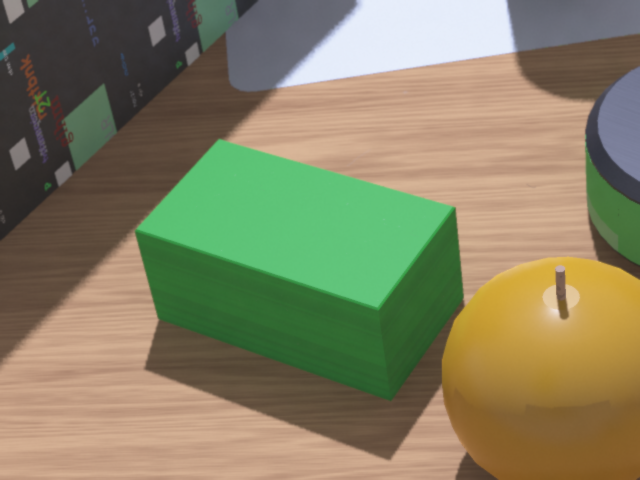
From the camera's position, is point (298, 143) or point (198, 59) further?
point (198, 59)

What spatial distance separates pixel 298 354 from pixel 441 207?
62 millimetres

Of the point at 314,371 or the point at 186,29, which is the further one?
the point at 186,29

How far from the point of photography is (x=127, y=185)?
1.933 feet

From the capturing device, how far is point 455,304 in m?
0.521

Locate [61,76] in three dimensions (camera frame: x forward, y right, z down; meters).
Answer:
(0.575, -0.089, -0.056)

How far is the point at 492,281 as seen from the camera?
0.454 m

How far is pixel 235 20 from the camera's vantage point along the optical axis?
0.654m

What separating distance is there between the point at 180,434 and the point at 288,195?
0.080 meters

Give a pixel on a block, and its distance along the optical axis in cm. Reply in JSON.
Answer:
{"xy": [304, 266], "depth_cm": 48.9}

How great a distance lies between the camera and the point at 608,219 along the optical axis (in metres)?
0.523

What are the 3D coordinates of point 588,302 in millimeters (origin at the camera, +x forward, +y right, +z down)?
(433, 70, 16)

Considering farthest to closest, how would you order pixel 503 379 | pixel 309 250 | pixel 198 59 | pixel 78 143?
pixel 198 59 > pixel 78 143 > pixel 309 250 > pixel 503 379

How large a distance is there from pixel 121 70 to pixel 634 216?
199mm

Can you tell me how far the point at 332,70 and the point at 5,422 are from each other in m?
0.193

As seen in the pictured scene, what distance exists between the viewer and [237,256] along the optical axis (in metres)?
0.495

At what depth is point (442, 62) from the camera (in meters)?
0.619

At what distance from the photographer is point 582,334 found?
42.6cm
